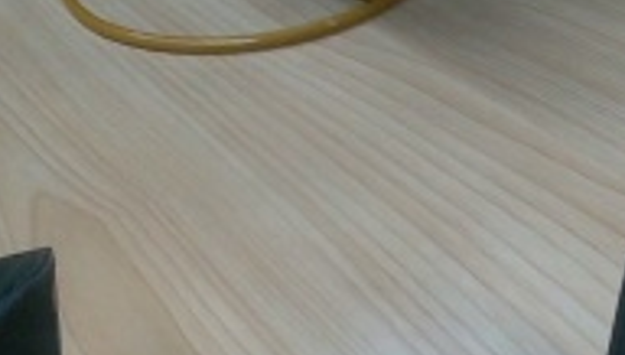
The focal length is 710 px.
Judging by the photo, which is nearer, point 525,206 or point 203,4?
point 525,206

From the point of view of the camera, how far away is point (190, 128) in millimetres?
222

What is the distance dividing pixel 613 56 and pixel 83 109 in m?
0.17

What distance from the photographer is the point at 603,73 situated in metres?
0.23

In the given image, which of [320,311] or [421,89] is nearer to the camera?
[320,311]

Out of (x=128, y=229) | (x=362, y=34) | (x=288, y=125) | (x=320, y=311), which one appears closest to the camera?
(x=320, y=311)

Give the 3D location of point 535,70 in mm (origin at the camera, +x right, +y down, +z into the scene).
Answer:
(70, -33, 236)

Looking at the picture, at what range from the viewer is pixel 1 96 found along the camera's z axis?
0.24 m

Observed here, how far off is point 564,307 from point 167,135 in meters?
0.12

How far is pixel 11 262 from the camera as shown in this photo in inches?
3.40

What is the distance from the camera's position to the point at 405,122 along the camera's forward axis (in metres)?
0.22

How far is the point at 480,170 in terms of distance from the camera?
201 mm

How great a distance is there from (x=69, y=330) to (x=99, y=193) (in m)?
0.05

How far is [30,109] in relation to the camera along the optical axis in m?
0.23

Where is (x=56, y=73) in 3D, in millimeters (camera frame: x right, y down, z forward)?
(-91, -37, 251)

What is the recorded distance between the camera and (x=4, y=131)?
0.742 feet

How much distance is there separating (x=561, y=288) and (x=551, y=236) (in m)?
0.02

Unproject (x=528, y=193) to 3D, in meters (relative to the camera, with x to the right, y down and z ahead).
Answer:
(0.057, 0.005, 0.193)

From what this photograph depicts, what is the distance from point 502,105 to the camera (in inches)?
8.80

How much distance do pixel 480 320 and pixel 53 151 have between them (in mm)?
137

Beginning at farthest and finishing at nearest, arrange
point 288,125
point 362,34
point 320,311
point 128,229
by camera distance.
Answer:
point 362,34 > point 288,125 > point 128,229 > point 320,311

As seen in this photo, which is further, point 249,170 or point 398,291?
point 249,170

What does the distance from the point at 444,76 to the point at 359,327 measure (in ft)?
0.34
